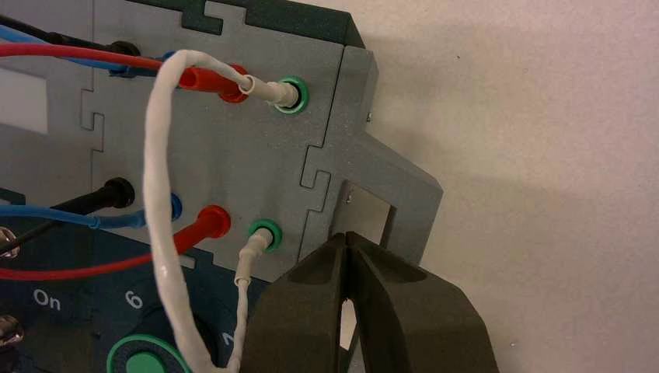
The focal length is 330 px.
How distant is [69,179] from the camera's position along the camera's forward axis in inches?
5.87

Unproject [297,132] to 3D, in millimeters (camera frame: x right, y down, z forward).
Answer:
(-10, -21, 124)

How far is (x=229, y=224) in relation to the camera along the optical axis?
13.8cm

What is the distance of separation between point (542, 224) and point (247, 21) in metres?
0.19

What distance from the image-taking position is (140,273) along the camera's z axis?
0.15 meters

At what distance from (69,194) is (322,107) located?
125mm

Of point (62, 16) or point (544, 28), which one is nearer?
point (62, 16)

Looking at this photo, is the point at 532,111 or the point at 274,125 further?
the point at 532,111

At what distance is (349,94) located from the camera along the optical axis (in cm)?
11.7

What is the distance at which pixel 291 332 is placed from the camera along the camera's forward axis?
70mm

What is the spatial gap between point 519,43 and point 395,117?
7.3 cm

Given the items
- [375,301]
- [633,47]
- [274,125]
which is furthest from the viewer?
[633,47]

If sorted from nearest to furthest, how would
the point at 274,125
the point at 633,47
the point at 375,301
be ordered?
the point at 375,301 → the point at 274,125 → the point at 633,47

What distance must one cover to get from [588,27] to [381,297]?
18.2 centimetres

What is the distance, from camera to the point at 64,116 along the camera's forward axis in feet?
0.47

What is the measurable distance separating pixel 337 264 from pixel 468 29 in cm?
15.0

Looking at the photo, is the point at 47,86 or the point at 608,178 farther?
the point at 608,178

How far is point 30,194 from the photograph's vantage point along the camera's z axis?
15.6 cm

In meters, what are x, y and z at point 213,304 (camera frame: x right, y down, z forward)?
(-0.051, 0.053, 0.151)

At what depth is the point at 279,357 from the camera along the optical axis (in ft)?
0.23

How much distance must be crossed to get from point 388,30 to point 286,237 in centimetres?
12.9

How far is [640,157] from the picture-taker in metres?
0.17

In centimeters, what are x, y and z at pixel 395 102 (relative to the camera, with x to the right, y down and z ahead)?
(4.1, -5.0, 19.1)
